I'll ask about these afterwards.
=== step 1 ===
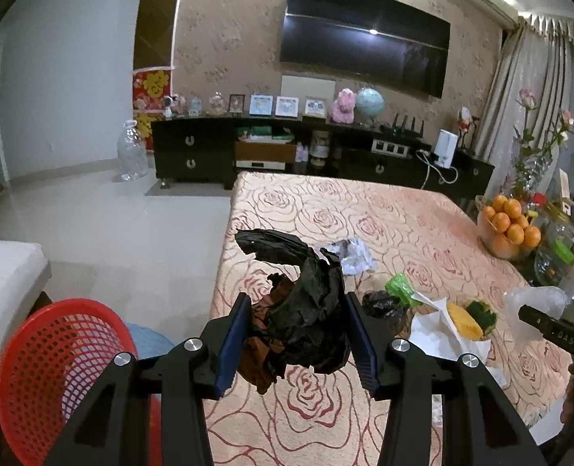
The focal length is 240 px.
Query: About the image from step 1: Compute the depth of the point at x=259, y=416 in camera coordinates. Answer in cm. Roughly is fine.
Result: 18
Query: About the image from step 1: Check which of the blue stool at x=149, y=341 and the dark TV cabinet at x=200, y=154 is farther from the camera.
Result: dark TV cabinet
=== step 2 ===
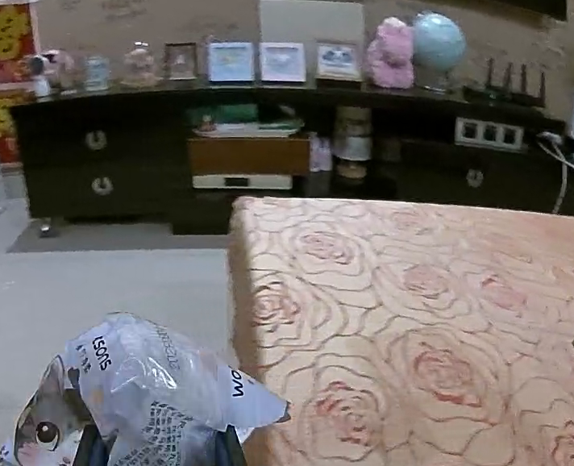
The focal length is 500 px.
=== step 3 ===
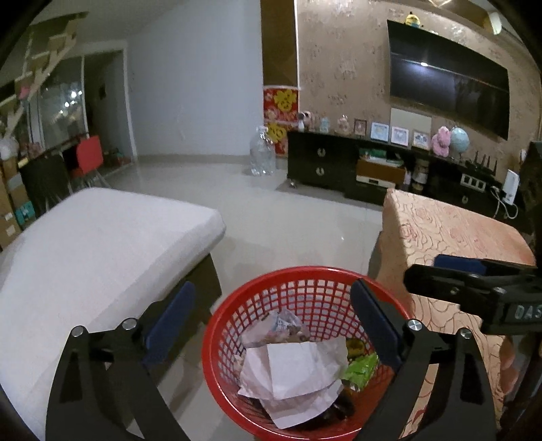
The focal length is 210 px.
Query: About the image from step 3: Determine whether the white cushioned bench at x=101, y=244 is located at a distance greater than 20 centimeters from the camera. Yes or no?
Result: yes
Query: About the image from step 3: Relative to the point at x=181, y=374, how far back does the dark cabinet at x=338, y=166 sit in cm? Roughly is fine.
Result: 87
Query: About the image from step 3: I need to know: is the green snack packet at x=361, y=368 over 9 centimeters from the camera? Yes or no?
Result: yes
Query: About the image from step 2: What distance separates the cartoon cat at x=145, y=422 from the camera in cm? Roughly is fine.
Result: 10
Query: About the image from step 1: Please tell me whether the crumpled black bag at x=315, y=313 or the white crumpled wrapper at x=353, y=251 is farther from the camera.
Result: white crumpled wrapper
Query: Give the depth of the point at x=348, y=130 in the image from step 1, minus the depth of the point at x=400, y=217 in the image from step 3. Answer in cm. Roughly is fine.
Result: 80
